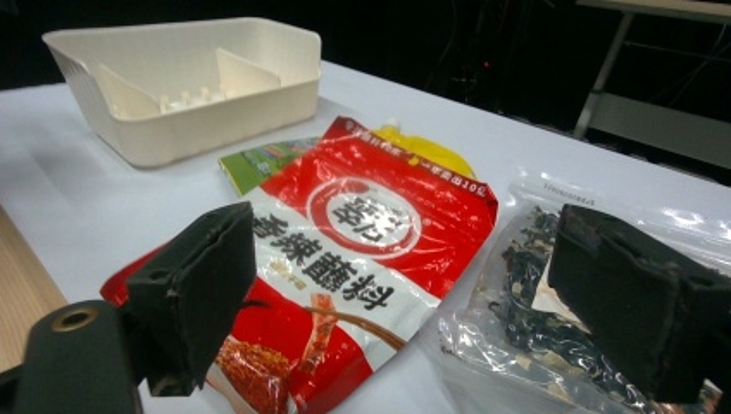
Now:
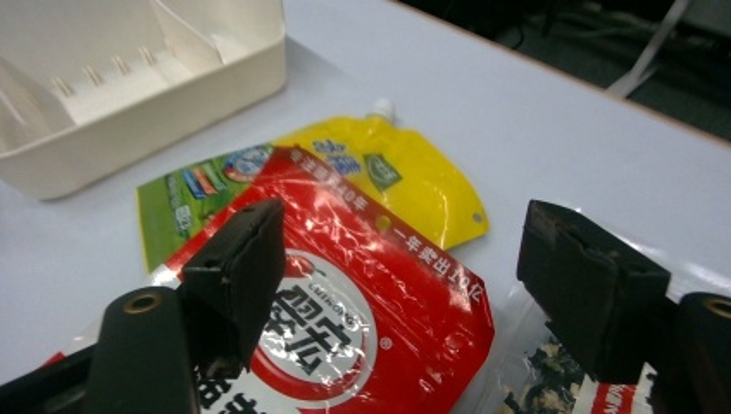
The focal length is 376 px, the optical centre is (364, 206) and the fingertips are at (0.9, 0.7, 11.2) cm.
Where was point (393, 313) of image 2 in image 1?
[430, 207]
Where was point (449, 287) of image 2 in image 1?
[463, 190]
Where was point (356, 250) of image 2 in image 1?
[397, 176]
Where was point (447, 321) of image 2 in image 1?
[467, 209]
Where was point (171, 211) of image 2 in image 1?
[253, 165]
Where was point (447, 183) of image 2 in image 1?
[447, 158]
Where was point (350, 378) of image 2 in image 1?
[404, 242]
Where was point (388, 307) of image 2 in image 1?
[425, 205]
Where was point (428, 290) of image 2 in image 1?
[450, 193]
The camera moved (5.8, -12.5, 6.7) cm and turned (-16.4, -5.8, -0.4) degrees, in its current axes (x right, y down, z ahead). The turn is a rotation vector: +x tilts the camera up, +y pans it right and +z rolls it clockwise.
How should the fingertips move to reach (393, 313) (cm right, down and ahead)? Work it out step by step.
In image 1: (430, 207)
Lens distortion: small
With the camera's turn undone = (430, 207) rotated by (16.4, 5.8, 0.4) degrees = (474, 96)
Disparity in y = 96 - 313 = -217 px
Pixels from centre = 96 - 206 = -110 px
Depth = (focal length × move down - pixels from centre × move ahead) / disparity = (376 × (-12.5) - (-110) × 6.7) / (-217) = (-4700 - (-737)) / (-217) = -3963 / (-217) = 18.3 cm
Right of the camera = (x - centre x) × depth / focal length = (393 - 364) × 18.3 / 376 = 1.4 cm
Down from the camera = (y - centre y) × depth / focal length = (313 - 206) × 18.3 / 376 = 5.2 cm
Offset = (right, down, depth) - fingertips = (1.4, 5.2, 18.3) - (0.9, 0.7, 11.2) = (0.5, 4.5, 7.1) cm
Would closing now pinch that exact spot? no
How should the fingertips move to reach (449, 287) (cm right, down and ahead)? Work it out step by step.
In image 1: (463, 190)
Lens distortion: small
With the camera's turn undone = (463, 190) rotated by (16.4, 5.8, 0.4) degrees = (513, 76)
Disparity in y = 76 - 287 = -211 px
Pixels from centre = 76 - 206 = -130 px
Depth = (focal length × move down - pixels from centre × move ahead) / disparity = (376 × (-12.5) - (-130) × 6.7) / (-211) = (-4700 - (-871)) / (-211) = -3829 / (-211) = 18.1 cm
Right of the camera = (x - centre x) × depth / focal length = (449 - 364) × 18.1 / 376 = 4.1 cm
Down from the camera = (y - centre y) × depth / focal length = (287 - 206) × 18.1 / 376 = 3.9 cm
Offset = (right, down, depth) - fingertips = (4.1, 3.9, 18.1) - (0.9, 0.7, 11.2) = (3.2, 3.2, 6.9) cm
Would closing now pinch that exact spot? no
